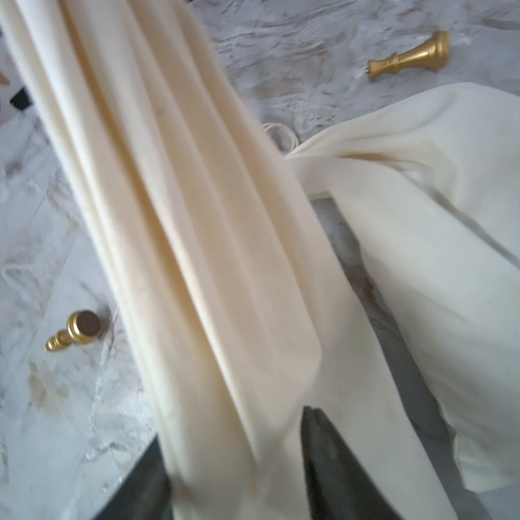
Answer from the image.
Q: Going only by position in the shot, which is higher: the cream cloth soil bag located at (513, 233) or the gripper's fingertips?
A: the cream cloth soil bag located at (513, 233)
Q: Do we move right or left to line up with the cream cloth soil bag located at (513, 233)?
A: right
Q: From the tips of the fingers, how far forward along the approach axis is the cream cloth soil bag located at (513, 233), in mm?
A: 72
